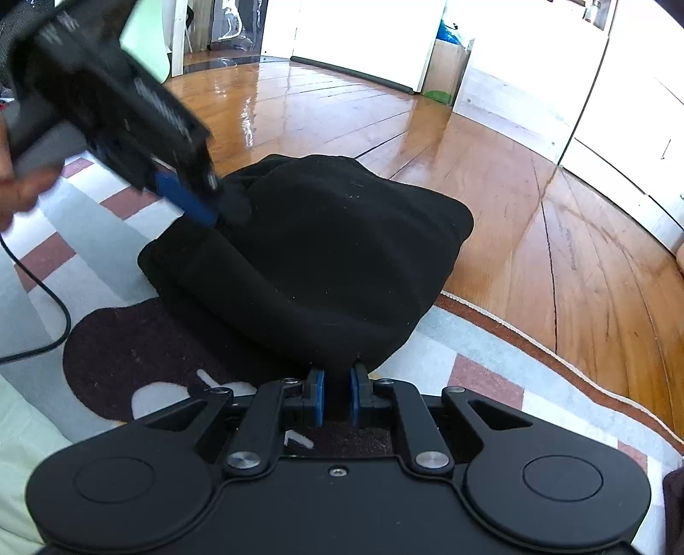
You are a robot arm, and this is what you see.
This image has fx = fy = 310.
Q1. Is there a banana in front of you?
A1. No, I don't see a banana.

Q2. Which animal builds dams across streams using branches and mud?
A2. The beaver.

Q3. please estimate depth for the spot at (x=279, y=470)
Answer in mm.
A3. 53

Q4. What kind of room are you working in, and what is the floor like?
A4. I'm in an indoor room that looks like a home, with a shiny wooden floor partly covered by a rug.

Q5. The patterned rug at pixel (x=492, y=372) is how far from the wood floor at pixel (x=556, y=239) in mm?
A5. 386

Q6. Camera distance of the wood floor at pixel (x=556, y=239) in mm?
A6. 460

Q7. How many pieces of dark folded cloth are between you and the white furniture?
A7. There is one piece of dark folded cloth.

